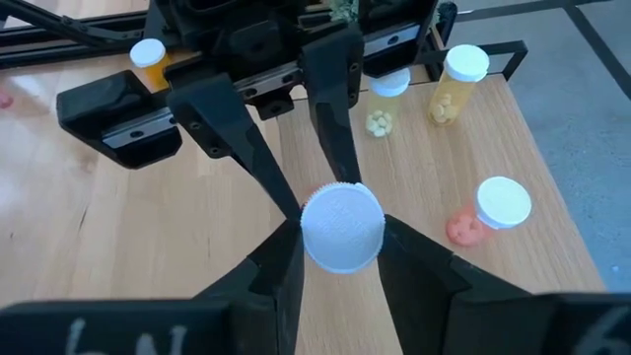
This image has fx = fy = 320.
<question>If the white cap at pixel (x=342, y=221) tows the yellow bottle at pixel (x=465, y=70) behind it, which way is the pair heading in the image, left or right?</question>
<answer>left</answer>
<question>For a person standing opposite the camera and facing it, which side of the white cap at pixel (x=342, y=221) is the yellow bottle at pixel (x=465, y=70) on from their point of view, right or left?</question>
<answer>left</answer>
